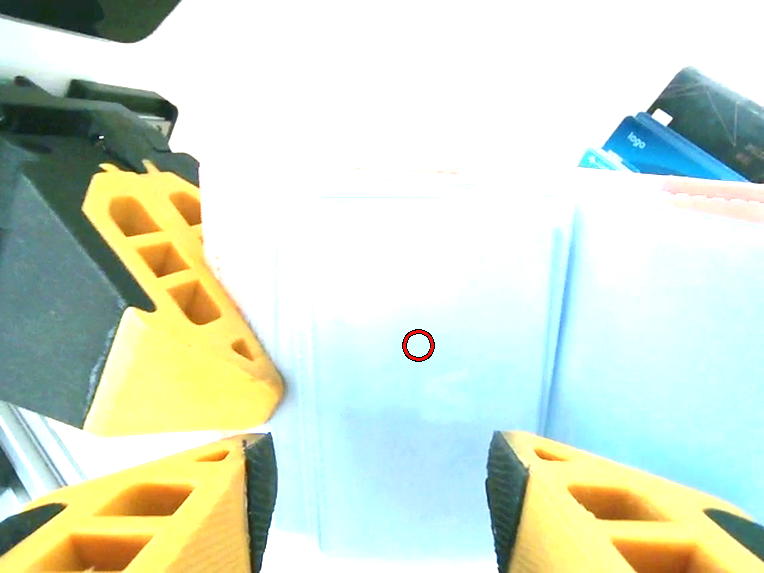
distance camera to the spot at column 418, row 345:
10 centimeters
